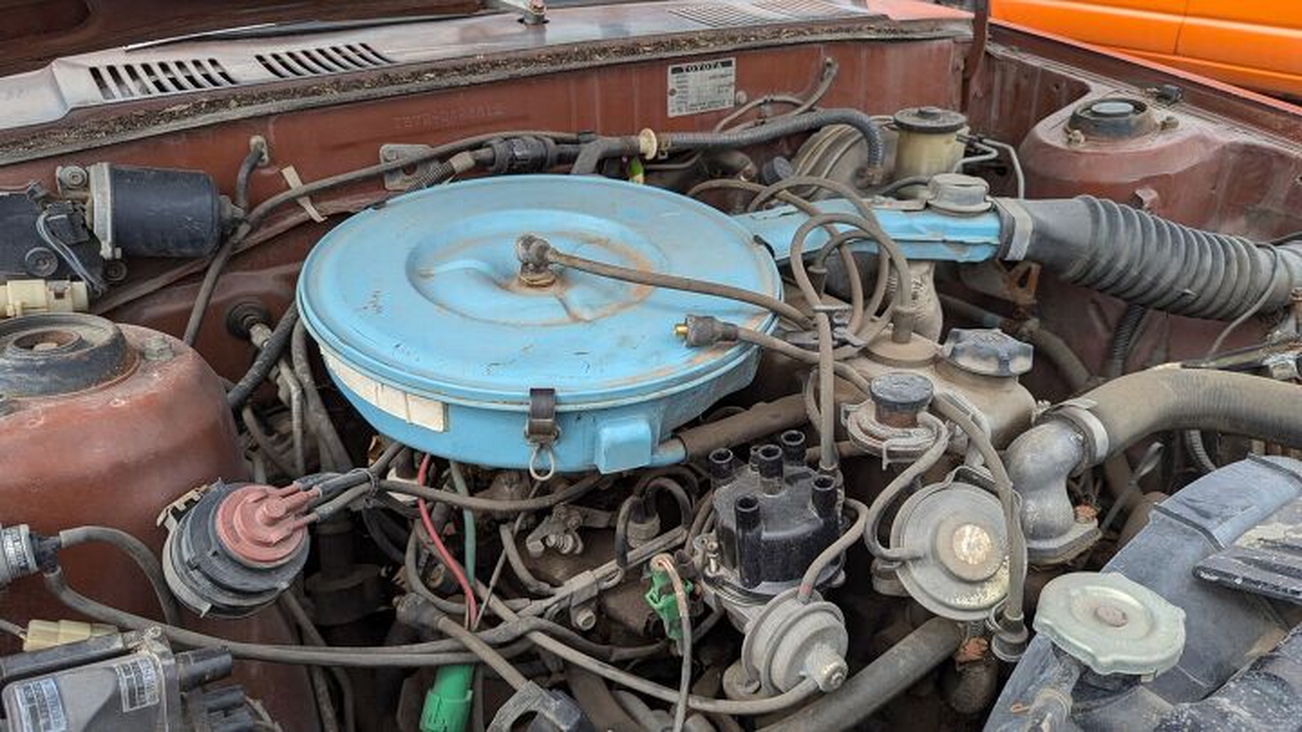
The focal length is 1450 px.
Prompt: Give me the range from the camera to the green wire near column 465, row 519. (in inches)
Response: 35.9 inches

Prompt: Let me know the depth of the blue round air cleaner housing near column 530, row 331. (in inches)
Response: 33.9 inches

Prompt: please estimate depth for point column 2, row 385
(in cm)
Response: 81.5 centimetres

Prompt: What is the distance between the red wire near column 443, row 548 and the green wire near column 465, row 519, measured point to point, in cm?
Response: 2.4 centimetres

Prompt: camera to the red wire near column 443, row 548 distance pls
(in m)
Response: 0.917 metres

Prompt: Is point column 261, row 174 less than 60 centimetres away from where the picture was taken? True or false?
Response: false

